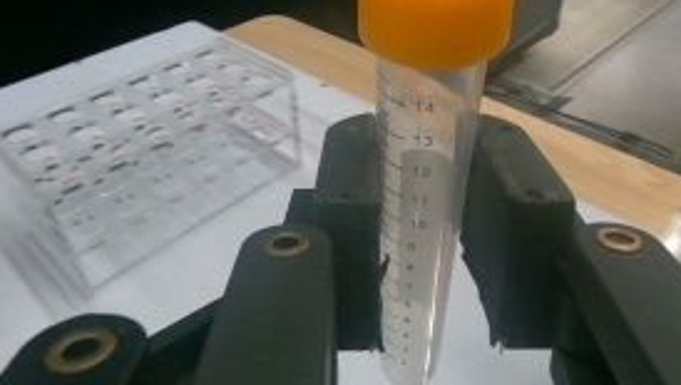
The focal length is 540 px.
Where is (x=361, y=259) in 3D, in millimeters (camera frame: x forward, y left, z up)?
(78, -3, -10)

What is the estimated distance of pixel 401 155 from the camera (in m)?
0.08

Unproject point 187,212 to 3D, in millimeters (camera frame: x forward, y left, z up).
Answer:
(334, 91, -12)

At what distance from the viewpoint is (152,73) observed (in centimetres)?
34.5

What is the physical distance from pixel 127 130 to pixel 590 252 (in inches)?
10.87

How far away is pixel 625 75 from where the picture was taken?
6.032 ft

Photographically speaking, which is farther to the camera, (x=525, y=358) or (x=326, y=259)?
(x=525, y=358)

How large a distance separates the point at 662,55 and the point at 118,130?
7.134 feet

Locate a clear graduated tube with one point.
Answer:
[418,242]

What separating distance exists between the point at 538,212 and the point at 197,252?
0.27 m

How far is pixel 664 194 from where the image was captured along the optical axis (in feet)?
1.21

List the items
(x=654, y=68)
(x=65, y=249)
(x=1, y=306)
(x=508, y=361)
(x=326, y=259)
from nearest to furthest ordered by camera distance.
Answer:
(x=326, y=259) < (x=508, y=361) < (x=65, y=249) < (x=1, y=306) < (x=654, y=68)

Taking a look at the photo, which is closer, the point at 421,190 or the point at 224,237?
the point at 421,190

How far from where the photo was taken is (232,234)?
332mm

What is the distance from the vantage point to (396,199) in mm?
85

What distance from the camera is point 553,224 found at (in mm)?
74

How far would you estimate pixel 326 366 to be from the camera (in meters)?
0.05

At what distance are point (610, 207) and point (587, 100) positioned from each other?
1522mm
